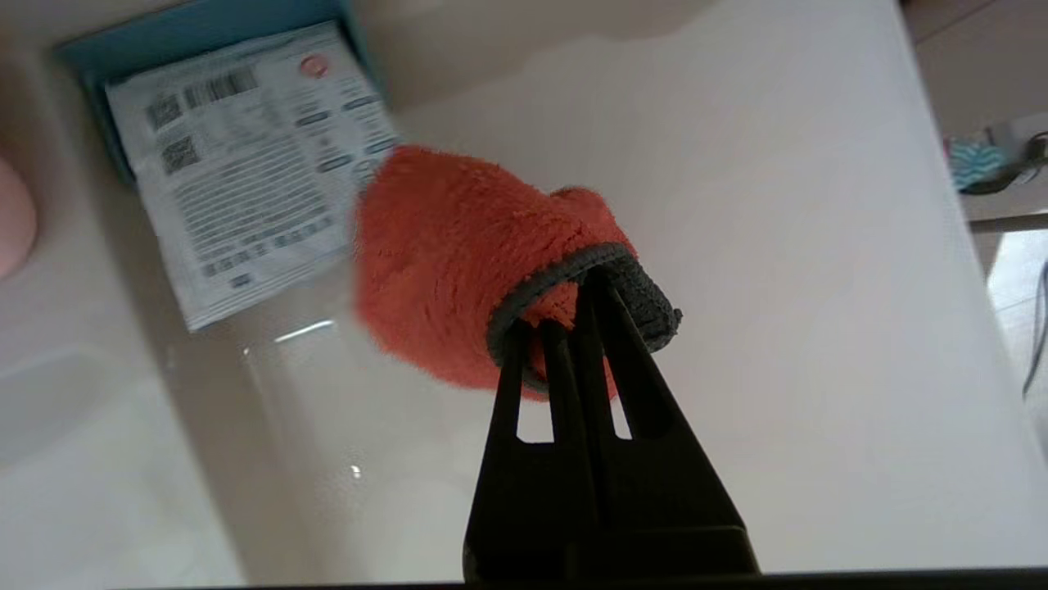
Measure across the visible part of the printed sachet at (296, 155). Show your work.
True span ≈ 10.9 cm
Opposite edges: (147, 208), (390, 122)
Span in the image = √((390 − 147)² + (208 − 122)²) = 258 px
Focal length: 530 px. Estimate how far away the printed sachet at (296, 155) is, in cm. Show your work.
Distance = focal length × true span ÷ span in the image = 530 × 10.9 ÷ 258 = 22.4 cm
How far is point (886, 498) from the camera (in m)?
0.278
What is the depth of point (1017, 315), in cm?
103.8
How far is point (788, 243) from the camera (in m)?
0.270
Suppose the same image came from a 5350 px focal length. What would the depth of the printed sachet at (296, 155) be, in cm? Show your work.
Distance = focal length × true span ÷ span in the image = 5350 × 10.9 ÷ 258 = 226.0 cm
